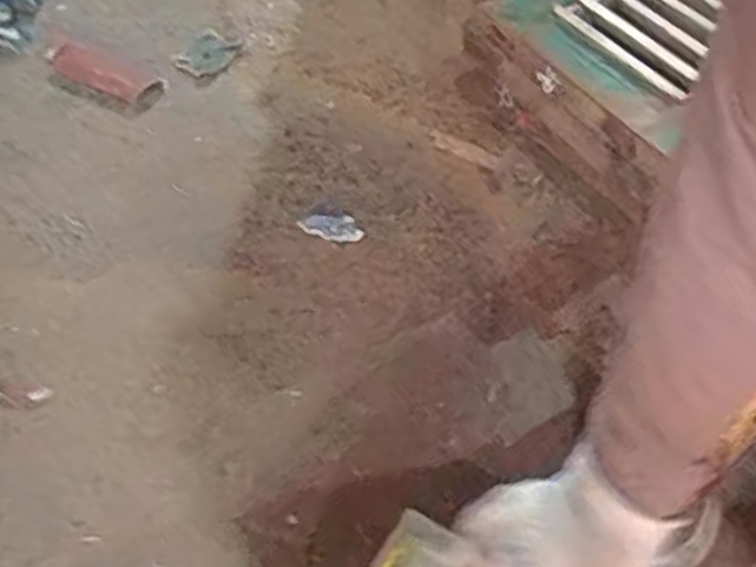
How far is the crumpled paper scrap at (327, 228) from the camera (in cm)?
87.8
